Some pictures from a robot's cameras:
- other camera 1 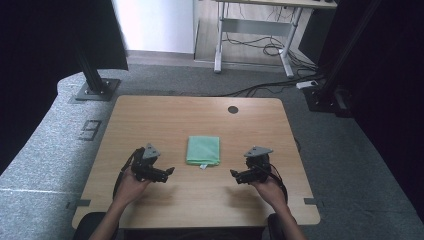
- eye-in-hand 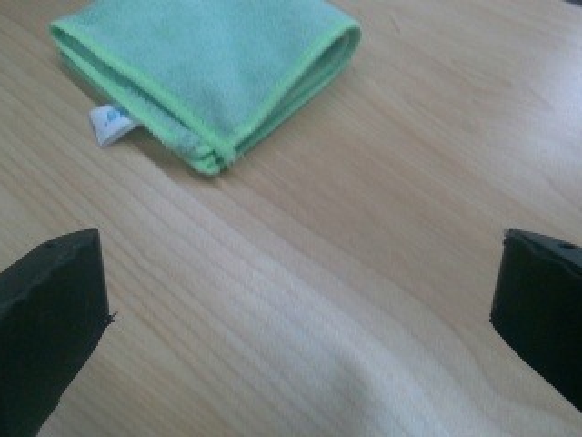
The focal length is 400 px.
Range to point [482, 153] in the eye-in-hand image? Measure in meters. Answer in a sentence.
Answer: Point [482, 153] in the eye-in-hand image has a depth from the camera of 0.211 metres.
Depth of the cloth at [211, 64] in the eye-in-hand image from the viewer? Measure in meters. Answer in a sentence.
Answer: The distance between the lens and the cloth at [211, 64] in the eye-in-hand image is 0.193 metres.
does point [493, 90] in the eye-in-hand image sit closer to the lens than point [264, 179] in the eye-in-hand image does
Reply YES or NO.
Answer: NO
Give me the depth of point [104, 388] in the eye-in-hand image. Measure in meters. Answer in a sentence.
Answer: The distance between the lens and point [104, 388] in the eye-in-hand image is 0.140 metres.
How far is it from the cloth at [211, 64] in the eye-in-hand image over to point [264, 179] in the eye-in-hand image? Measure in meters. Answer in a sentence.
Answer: The vector from the cloth at [211, 64] in the eye-in-hand image to point [264, 179] in the eye-in-hand image has a length of 0.063 metres.
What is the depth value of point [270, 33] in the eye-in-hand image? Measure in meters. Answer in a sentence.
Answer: In camera coordinates, point [270, 33] in the eye-in-hand image has a depth of 0.202 metres.
